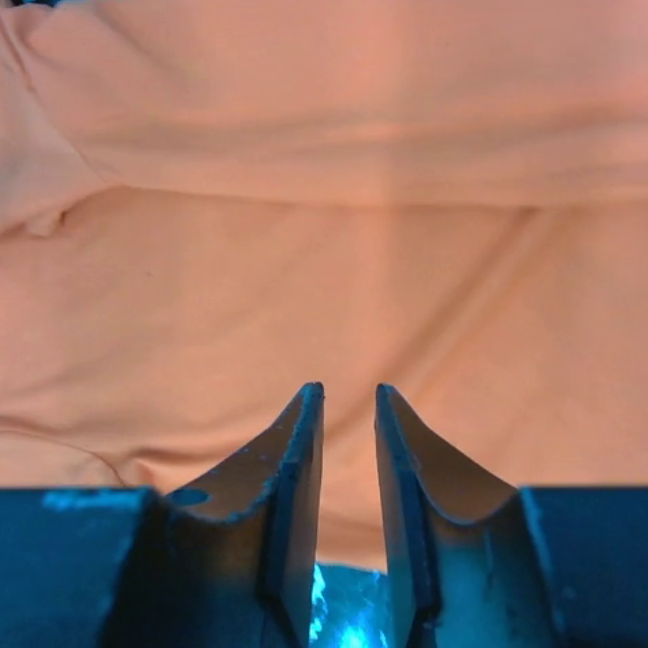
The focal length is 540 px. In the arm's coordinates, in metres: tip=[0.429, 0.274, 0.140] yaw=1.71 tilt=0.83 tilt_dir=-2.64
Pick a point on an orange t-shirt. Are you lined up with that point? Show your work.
Orange t-shirt: pixel (193, 204)
Going straight down, the gripper lands at: (442, 338)
Gap right in the image ≈ -0.141 m
Gap up in the image ≈ 0.071 m
Image right, in the arm's axes = (cos(yaw), sin(yaw)) = (cos(1.71), sin(1.71)) = (-0.139, 0.990)
Image up, in the arm's axes = (-sin(yaw), cos(yaw)) = (-0.990, -0.139)
Move = gap right * image right + gap up * image up = -0.141 * (-0.139, 0.990) + 0.071 * (-0.990, -0.139) = (-0.051, -0.149) m
Target = tip + move = (0.429, 0.274) + (-0.051, -0.149) = (0.378, 0.125) m
Length of the move = sqrt((-0.051)^2 + (-0.149)^2) = 0.157 m
Lined up (within 0.02 m)? 0.157 >= 0.02, so no
